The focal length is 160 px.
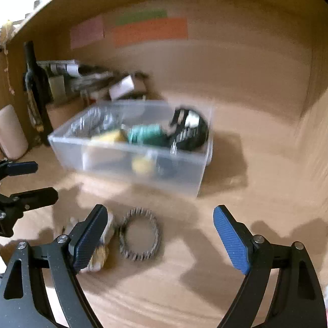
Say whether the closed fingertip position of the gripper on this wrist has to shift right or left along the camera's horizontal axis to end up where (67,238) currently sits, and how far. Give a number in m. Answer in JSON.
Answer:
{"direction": "left", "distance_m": 0.050}

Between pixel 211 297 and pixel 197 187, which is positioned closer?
pixel 211 297

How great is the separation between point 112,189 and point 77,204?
6.2 cm

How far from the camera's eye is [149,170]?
0.647 feet

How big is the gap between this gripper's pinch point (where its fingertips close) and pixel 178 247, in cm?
6.5

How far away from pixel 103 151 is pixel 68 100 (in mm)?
175

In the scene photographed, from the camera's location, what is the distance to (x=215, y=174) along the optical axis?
245mm

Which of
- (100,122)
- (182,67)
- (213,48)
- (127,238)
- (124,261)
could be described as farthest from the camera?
(182,67)

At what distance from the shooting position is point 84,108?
1.042ft

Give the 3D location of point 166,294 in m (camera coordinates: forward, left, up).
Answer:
(0.117, -0.003, -0.132)

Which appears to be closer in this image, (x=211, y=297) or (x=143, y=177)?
(x=211, y=297)

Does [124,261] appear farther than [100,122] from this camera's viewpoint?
No

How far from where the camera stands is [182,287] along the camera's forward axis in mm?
122

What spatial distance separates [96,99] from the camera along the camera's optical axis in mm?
337

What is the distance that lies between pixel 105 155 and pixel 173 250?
14.8cm

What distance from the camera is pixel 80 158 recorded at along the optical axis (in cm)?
22.5

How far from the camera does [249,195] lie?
0.682 ft

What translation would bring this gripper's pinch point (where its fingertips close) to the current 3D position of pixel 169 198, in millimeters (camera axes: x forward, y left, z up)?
(84, -9, -8)

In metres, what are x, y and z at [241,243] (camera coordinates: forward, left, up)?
(0.067, -0.041, -0.042)

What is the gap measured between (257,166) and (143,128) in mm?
213

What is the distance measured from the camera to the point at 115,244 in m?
0.16

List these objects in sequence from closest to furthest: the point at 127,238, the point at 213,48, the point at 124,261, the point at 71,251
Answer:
the point at 71,251, the point at 124,261, the point at 127,238, the point at 213,48

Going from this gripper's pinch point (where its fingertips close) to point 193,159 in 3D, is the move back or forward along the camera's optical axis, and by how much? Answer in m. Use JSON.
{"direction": "forward", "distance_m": 0.035}

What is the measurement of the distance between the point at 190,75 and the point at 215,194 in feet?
0.95

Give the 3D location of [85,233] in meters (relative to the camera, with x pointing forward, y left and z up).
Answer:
(0.073, 0.044, -0.039)

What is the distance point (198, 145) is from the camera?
0.18m

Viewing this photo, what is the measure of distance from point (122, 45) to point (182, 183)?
15.51 inches
